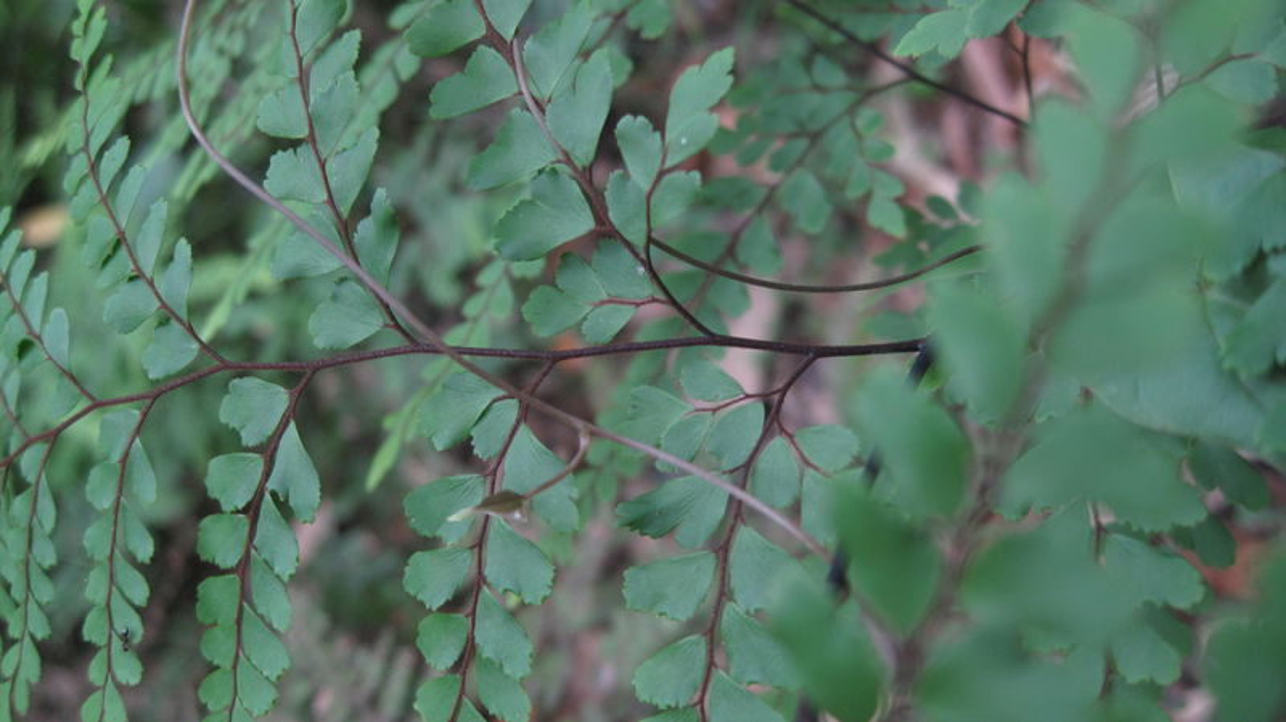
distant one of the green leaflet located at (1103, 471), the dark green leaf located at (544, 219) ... dark green leaf
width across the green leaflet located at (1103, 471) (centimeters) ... 0.8
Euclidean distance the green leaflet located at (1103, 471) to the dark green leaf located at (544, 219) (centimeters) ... 10.2
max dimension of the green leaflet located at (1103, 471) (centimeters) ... 1.7
